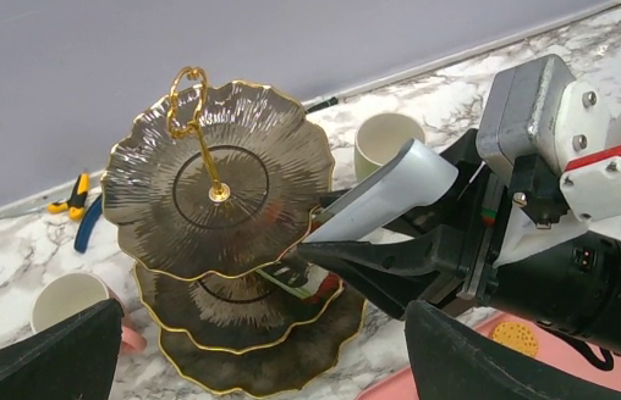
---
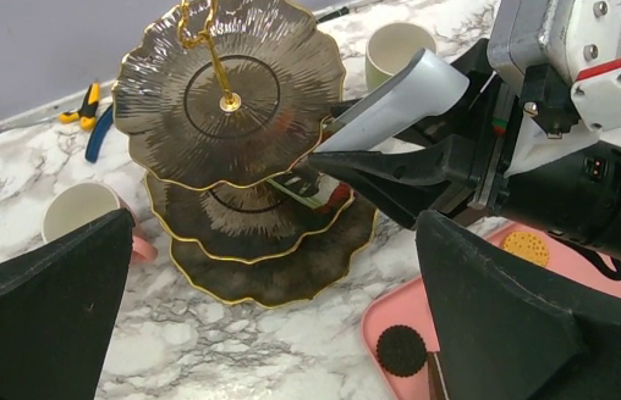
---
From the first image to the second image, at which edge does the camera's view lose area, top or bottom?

top

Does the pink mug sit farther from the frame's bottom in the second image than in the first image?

yes

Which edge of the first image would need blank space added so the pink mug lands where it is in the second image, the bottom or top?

bottom

